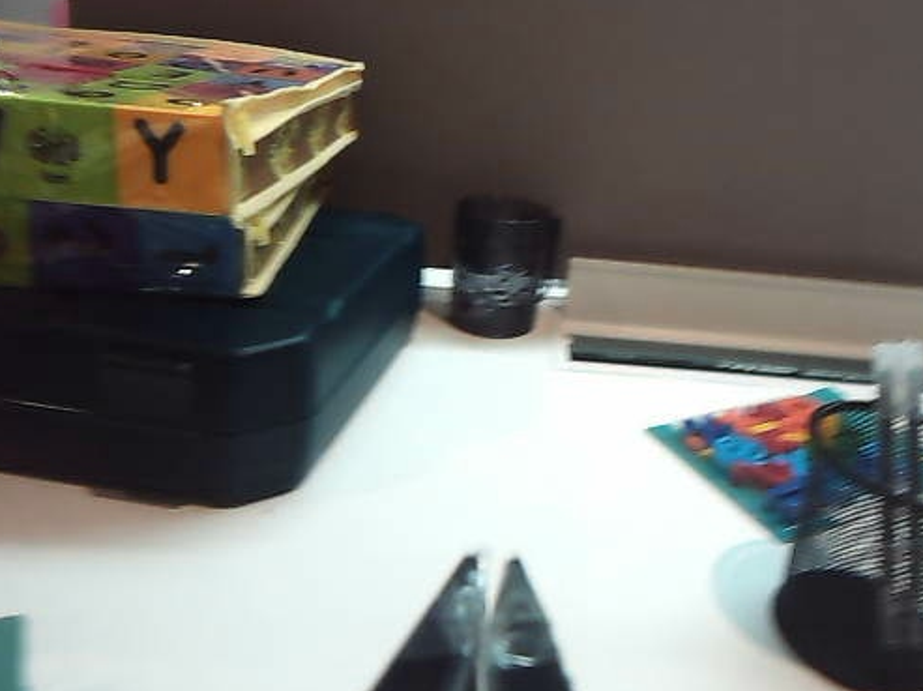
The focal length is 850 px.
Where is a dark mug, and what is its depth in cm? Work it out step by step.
Position in the image: (502, 266)
Edges: (501, 338), (510, 196)
Size in pixels = sqrt((510 - 501)**2 + (338 - 196)**2) = 142 px
True size ~ 11.8 cm
Distance = focal length * true size / size in pixels = 850 * 11.8 / 142 = 70.6 cm
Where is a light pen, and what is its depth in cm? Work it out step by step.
Position in the image: (893, 446)
Edges: (899, 343), (906, 646)
Size in pixels = sqrt((906 - 899)**2 + (646 - 343)**2) = 303 px
True size ~ 13.4 cm
Distance = focal length * true size / size in pixels = 850 * 13.4 / 303 = 37.6 cm
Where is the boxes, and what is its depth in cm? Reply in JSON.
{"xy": [145, 154], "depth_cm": 41.1}
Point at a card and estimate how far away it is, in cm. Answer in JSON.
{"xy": [774, 446], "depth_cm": 53.8}
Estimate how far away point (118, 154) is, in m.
0.41
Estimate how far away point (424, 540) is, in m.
0.43
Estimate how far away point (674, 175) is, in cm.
73.9
